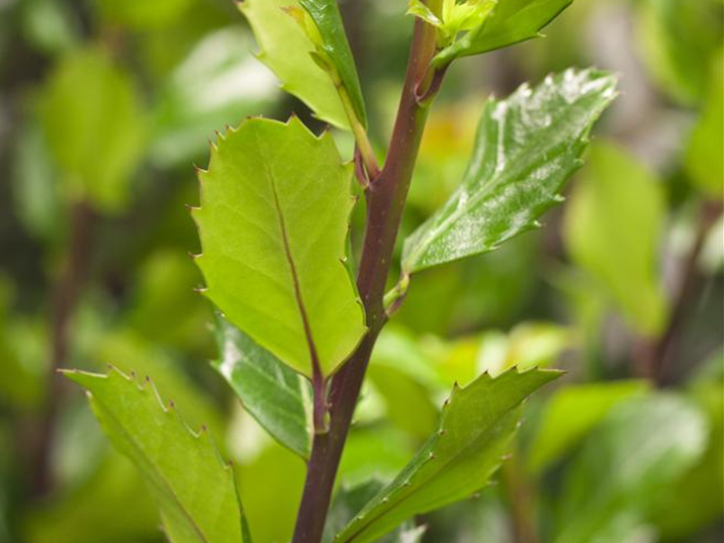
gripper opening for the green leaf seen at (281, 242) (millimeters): 28
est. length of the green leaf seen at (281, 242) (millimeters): 47
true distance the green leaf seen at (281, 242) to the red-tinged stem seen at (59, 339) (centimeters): 21.5
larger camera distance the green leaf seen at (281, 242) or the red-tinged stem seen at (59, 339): red-tinged stem
